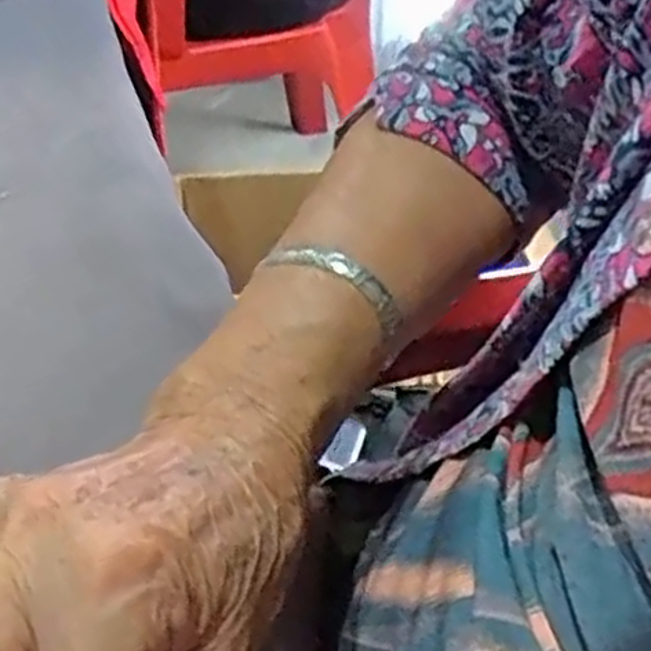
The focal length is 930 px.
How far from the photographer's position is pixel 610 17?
270 mm

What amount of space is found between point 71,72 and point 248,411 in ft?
1.070

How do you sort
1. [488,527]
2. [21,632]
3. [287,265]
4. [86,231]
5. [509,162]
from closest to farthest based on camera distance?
[21,632] < [488,527] < [287,265] < [509,162] < [86,231]

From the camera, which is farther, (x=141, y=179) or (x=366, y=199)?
(x=141, y=179)

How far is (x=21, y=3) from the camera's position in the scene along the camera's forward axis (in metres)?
0.577

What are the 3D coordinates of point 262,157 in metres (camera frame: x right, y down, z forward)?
(-0.105, -0.277, 1.535)

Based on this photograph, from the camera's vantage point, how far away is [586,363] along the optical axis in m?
0.241

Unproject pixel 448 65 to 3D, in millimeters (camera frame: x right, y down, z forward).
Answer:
(45, -96, 348)

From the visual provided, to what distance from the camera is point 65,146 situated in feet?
1.476

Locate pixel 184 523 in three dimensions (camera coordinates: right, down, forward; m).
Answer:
(-0.032, 0.044, 0.206)

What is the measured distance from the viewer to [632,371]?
22.2 centimetres

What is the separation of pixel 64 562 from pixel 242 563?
44 millimetres

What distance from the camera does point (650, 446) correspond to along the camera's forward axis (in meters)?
0.214

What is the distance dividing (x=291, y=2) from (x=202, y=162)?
0.506 meters

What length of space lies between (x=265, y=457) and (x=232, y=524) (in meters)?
0.027

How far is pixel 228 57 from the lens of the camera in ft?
3.332

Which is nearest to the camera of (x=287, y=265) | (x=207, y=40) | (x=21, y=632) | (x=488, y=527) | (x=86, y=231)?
(x=21, y=632)

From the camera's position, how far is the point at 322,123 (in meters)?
1.477

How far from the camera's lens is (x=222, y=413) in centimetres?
25.4

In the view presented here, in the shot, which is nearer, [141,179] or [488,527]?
[488,527]

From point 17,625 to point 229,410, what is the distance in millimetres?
87

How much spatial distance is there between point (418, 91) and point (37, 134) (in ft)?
0.687

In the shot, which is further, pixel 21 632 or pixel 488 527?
pixel 488 527
